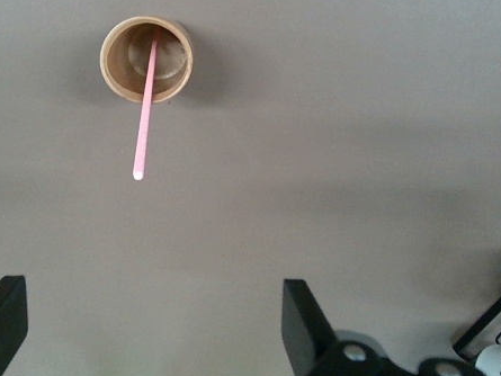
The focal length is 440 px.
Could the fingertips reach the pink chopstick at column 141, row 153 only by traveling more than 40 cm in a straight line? No.
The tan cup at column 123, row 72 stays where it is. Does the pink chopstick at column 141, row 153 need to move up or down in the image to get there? Up.
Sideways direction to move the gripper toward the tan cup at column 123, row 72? Left.
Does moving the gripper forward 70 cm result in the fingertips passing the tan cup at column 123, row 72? Yes.
